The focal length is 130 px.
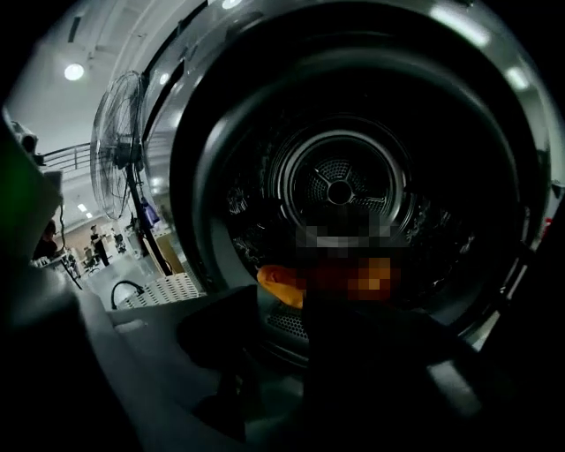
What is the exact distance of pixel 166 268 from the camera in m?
0.595

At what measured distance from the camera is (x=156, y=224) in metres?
1.109

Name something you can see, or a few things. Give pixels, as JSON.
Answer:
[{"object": "orange garment", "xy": [281, 285]}]
